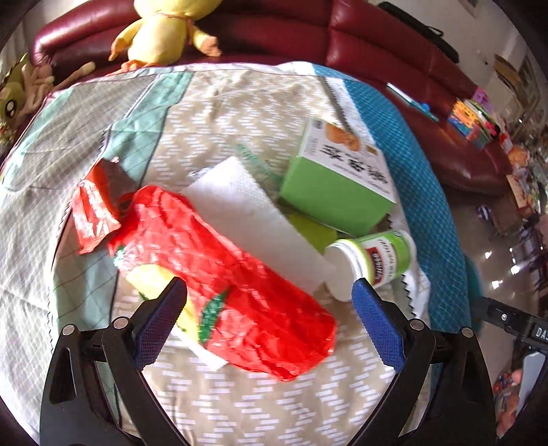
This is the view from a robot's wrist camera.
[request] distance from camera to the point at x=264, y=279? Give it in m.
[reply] 0.131 metres
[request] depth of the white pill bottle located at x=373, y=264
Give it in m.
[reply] 0.152 metres
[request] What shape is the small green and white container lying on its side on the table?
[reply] Cylinder
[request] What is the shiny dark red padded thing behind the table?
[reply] It is a sofa.
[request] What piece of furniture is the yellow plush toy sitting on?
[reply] The dark red sofa
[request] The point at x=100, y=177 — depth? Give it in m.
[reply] 0.141 metres
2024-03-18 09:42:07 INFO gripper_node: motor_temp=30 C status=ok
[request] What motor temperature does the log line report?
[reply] 30 C
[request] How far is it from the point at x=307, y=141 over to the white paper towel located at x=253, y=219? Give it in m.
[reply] 0.083 metres
